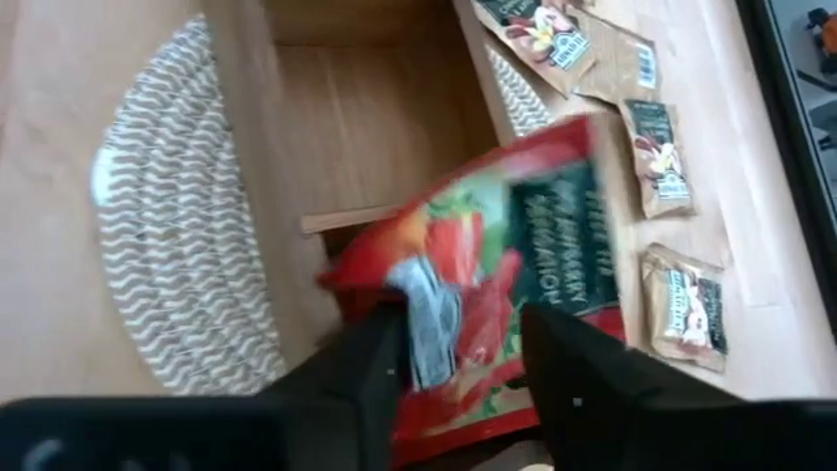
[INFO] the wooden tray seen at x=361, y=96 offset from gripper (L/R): 3.4 centimetres left
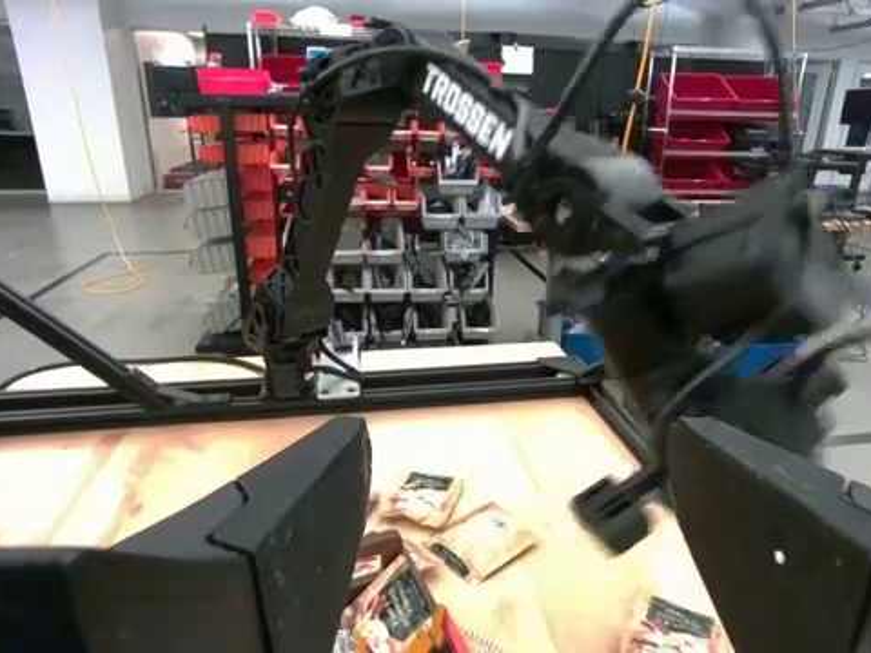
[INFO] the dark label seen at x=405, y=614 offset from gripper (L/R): 4.6 centimetres left
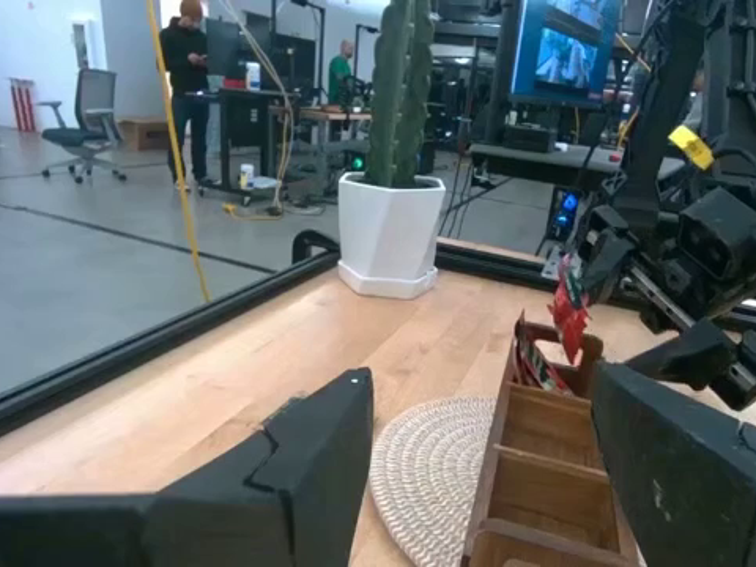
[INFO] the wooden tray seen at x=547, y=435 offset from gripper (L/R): 7.0 centimetres right
